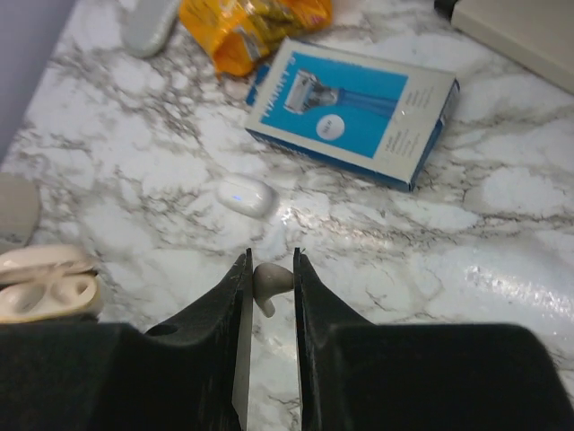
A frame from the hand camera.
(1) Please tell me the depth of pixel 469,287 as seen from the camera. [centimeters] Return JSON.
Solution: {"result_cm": 31.3}
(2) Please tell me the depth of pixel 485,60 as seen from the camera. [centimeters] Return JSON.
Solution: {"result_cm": 34.8}
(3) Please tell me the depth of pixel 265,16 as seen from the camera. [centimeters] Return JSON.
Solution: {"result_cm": 38.7}
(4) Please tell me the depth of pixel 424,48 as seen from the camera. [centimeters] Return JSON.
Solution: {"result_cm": 37.2}
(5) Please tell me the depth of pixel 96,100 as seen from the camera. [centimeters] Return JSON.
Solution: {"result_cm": 53.3}
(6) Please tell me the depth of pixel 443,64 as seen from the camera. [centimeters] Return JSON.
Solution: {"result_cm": 36.2}
